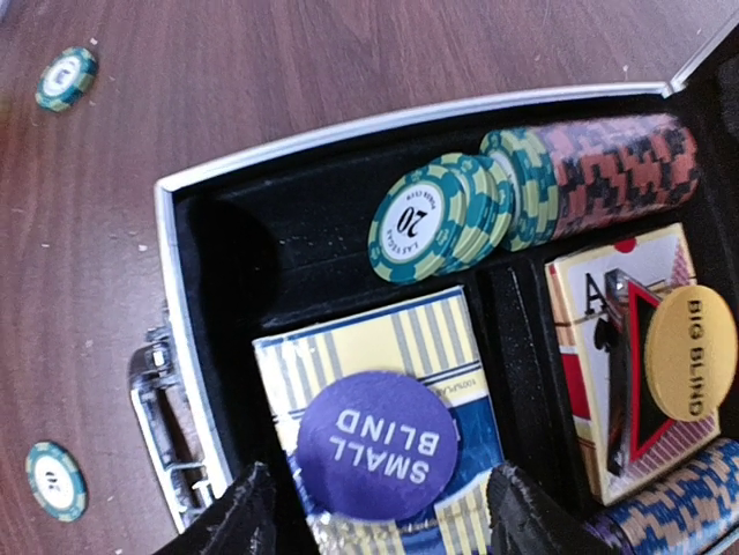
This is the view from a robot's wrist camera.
Which direction, left or right, aligns the end effector with the chip at [67, 497]? -> left
What forward advance puts the fingertips level with the chip at [67, 497]? In centimetres, please. -> 0.7 cm
